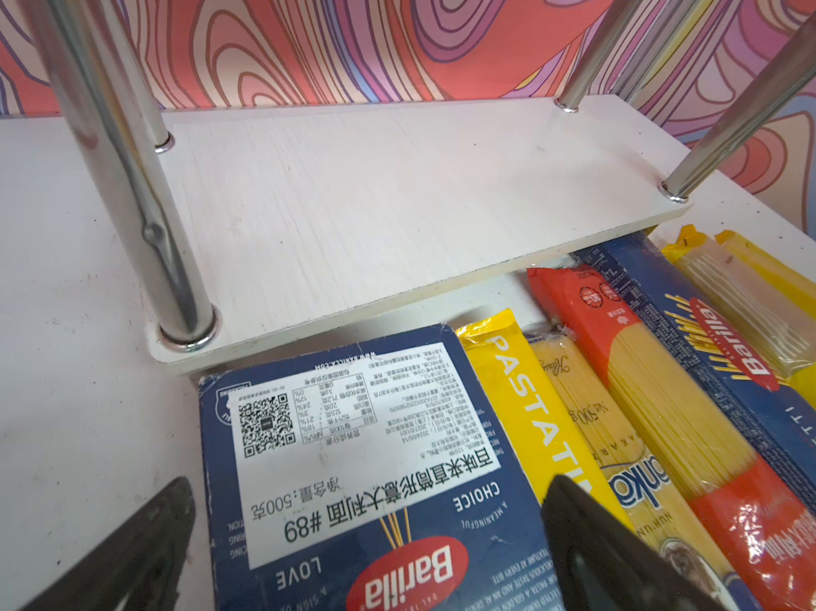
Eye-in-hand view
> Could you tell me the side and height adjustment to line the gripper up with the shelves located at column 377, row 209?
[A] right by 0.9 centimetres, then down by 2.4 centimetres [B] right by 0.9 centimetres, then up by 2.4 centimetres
[B]
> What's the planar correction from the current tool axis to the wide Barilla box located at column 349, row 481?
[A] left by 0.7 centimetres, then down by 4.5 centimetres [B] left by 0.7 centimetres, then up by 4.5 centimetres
[A]
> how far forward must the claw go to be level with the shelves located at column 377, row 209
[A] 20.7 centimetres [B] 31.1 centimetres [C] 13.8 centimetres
[A]
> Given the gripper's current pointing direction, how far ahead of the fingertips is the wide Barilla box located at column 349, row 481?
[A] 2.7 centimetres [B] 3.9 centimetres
[B]
